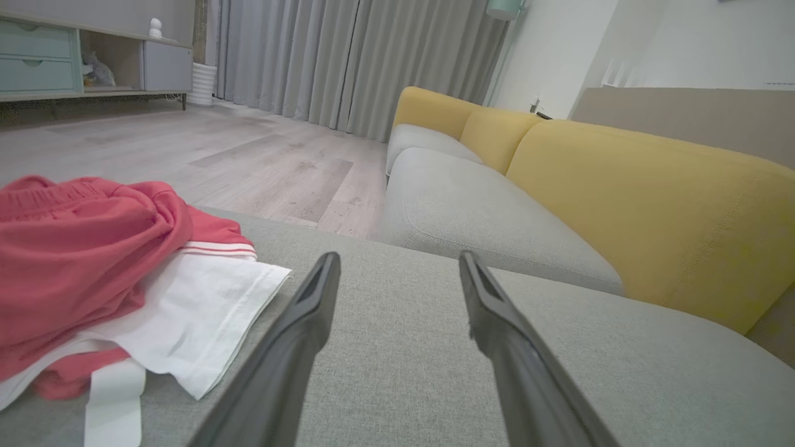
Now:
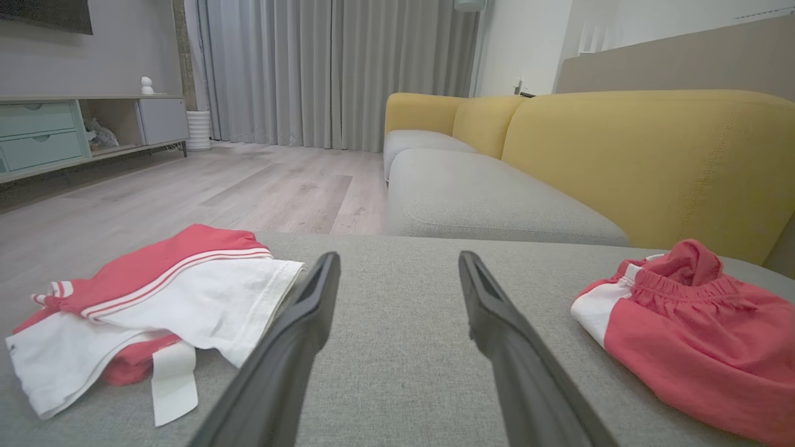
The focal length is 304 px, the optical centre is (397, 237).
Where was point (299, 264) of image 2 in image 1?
[286, 271]
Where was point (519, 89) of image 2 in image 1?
[535, 108]
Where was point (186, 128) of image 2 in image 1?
[190, 80]
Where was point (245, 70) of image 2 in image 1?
[261, 32]
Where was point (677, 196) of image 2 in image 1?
[680, 252]
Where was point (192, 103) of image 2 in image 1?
[200, 56]
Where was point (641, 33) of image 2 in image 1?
[668, 77]
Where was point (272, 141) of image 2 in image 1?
[276, 111]
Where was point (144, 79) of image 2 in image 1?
[154, 21]
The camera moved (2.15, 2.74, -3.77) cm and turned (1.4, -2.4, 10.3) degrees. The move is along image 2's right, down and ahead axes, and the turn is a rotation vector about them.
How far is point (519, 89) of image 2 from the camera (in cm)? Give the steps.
In image 1: (535, 108)
Lens distortion: small
With the camera's turn undone = (535, 108) rotated by (-1.4, 2.4, -10.3) degrees = (524, 91)
Parallax in x = 524 - 519 = 5 px, too small to triangulate
Depth ≈ 219.3 cm
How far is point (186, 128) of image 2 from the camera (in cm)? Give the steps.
In image 1: (190, 80)
Lens distortion: small
With the camera's turn undone = (190, 80) rotated by (-1.4, 2.4, -10.3) degrees = (187, 130)
Parallax in y = 130 - 128 = 2 px, too small to triangulate
Depth ≈ 252.7 cm
